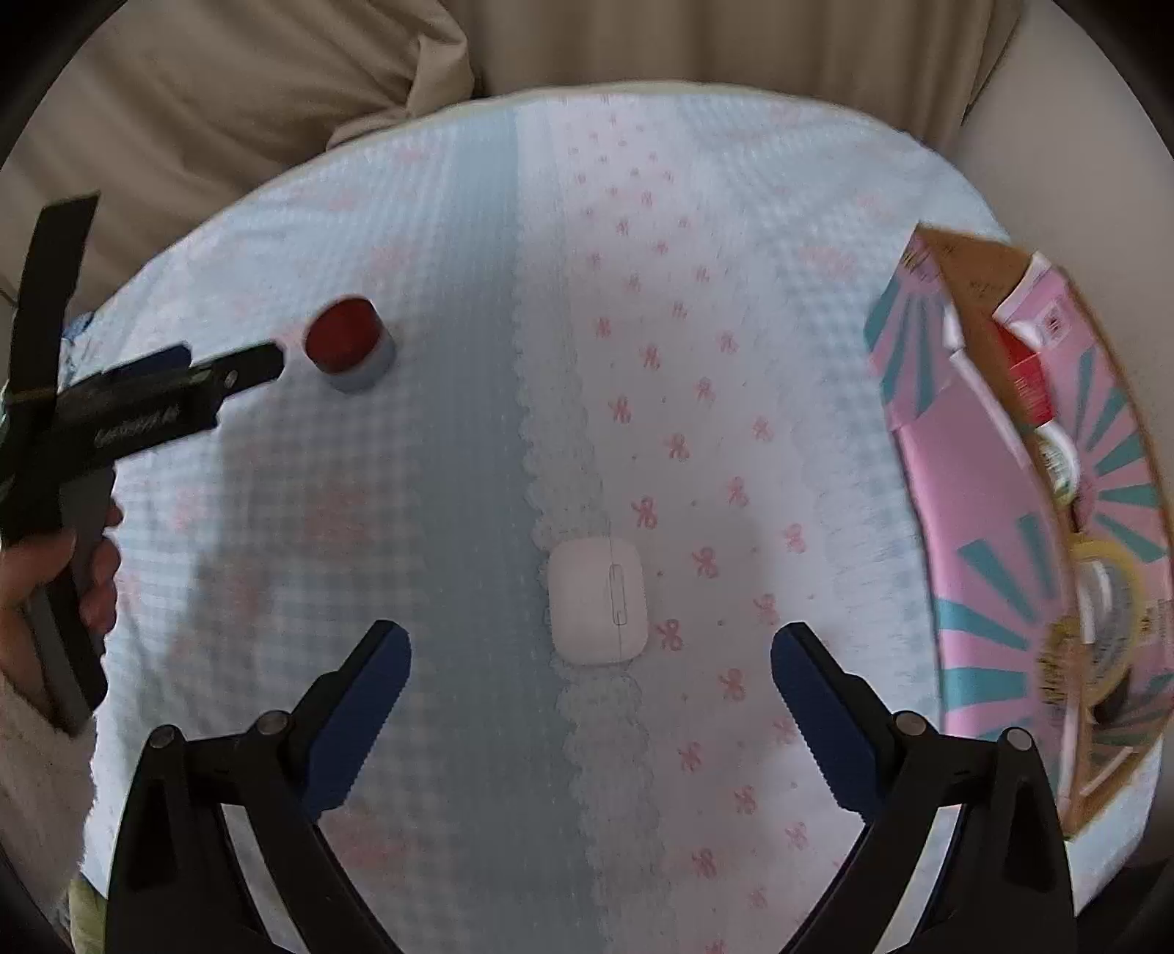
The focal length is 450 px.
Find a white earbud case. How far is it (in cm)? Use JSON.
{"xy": [598, 599], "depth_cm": 20.4}
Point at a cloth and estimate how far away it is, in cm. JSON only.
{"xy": [454, 293], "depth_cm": 28.5}
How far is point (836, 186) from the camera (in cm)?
30.0
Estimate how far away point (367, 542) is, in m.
0.229
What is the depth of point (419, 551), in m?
0.226
